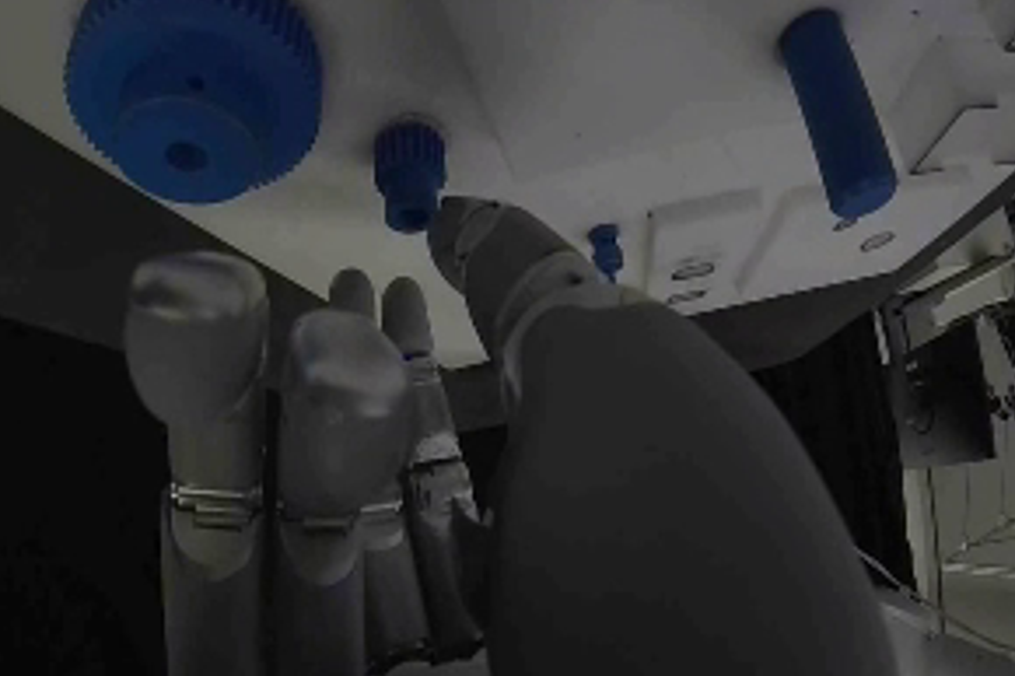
grip width for the small blue peg:
2 cm.
deeper object, the blue gear vs the small blue peg:
The small blue peg.
